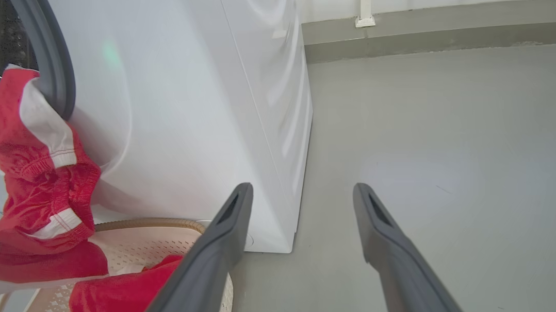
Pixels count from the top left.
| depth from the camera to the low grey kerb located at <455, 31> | 33.8 inches |
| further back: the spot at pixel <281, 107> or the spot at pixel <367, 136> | the spot at pixel <367, 136> |
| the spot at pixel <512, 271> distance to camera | 14.3 inches |
